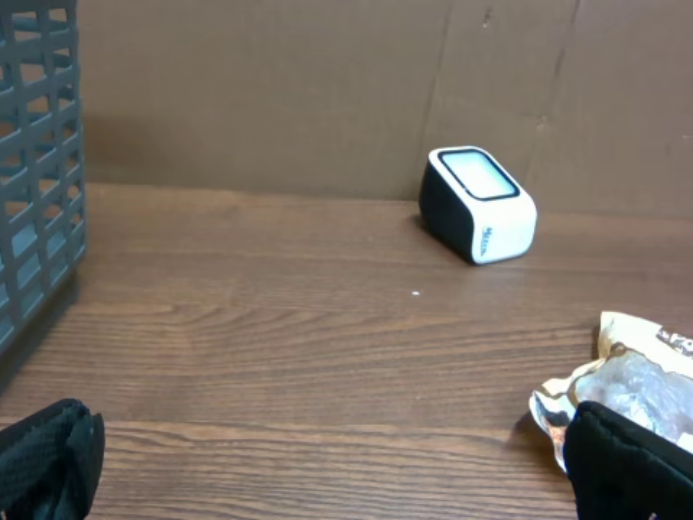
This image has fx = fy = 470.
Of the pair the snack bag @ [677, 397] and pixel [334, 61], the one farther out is pixel [334, 61].
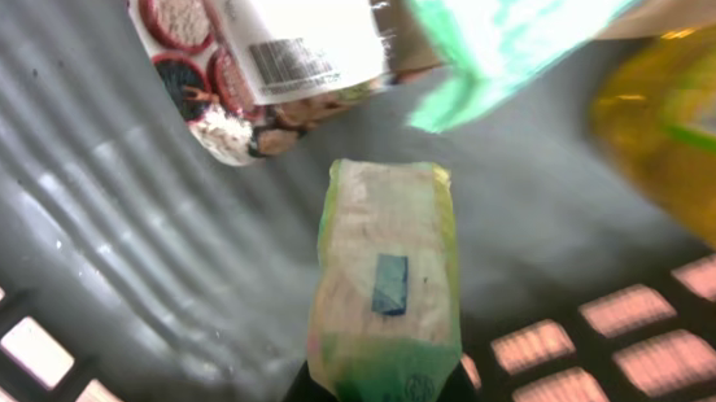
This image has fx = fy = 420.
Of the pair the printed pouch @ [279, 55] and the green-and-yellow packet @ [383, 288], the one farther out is the printed pouch.
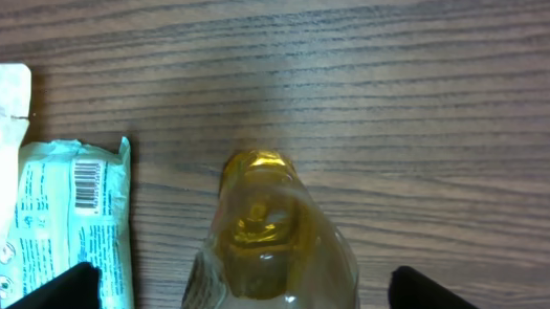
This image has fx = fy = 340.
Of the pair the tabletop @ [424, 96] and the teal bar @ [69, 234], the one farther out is the tabletop.
